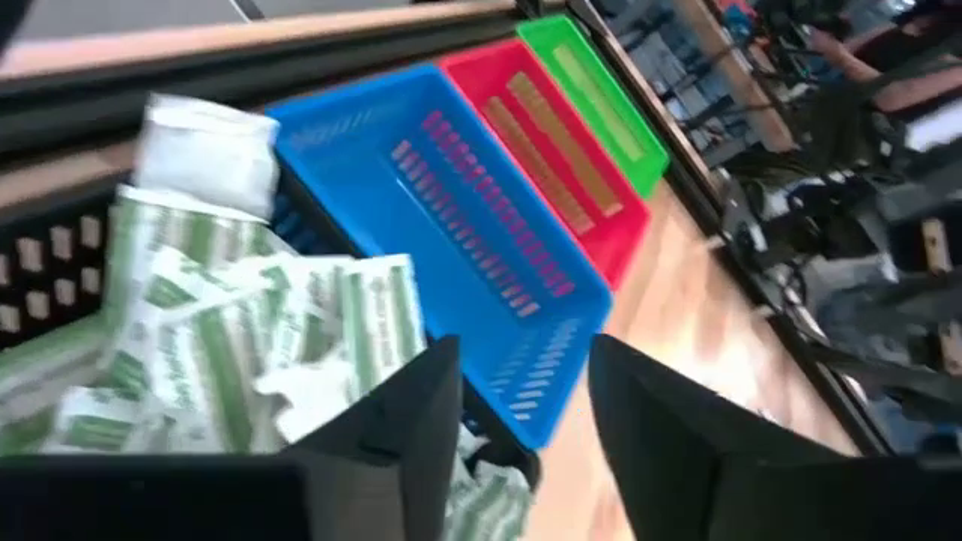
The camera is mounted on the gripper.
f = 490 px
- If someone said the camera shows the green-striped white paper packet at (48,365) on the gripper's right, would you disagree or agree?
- disagree
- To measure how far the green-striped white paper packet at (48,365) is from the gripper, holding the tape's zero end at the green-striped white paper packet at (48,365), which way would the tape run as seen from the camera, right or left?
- right
